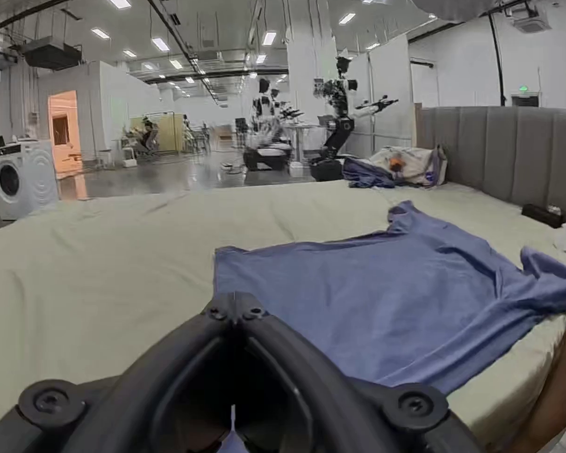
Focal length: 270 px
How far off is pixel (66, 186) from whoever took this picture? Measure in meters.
approximately 3.93 m
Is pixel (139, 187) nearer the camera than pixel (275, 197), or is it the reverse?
pixel (275, 197)
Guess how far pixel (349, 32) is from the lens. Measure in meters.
approximately 6.73 m
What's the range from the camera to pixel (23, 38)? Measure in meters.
approximately 3.23 m
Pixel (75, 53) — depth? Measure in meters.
approximately 4.47 m
